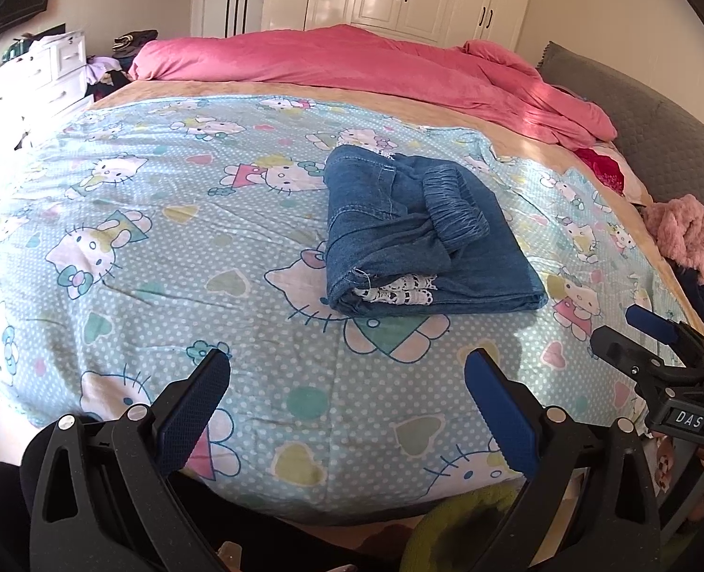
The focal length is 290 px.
The pink duvet near (x=370, y=67) — depth? I need it in cm. -> About 59.1 cm.
Roughly how far is point (x=406, y=54) from the light-blue cartoon-cat sheet near (x=156, y=236) in the actual scene? I need it in cm. -> About 81.8 cm.
